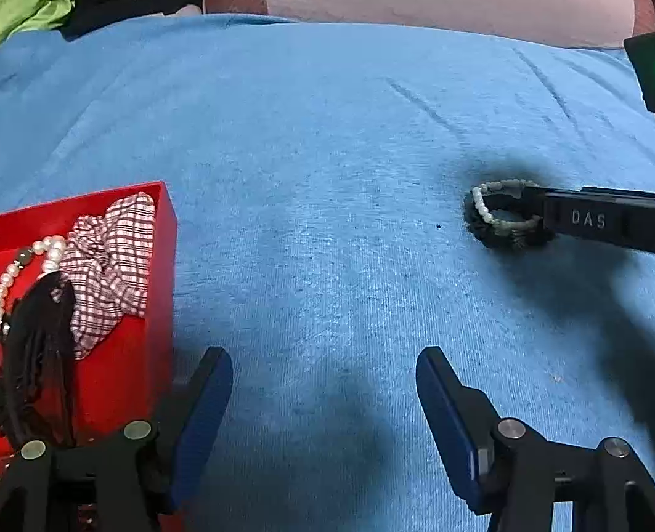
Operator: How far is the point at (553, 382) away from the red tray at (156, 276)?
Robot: roughly 20.8 centimetres
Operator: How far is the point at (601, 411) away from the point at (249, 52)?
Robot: roughly 44.0 centimetres
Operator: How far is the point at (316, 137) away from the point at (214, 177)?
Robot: roughly 8.1 centimetres
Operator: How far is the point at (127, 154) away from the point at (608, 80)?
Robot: roughly 57.8 centimetres
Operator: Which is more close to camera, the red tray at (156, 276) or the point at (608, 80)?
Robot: the red tray at (156, 276)
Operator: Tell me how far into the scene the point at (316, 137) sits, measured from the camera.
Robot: roughly 27.0 centimetres
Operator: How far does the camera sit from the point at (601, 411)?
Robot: roughly 15.3 centimetres
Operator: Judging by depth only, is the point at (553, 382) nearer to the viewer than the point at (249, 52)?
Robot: yes
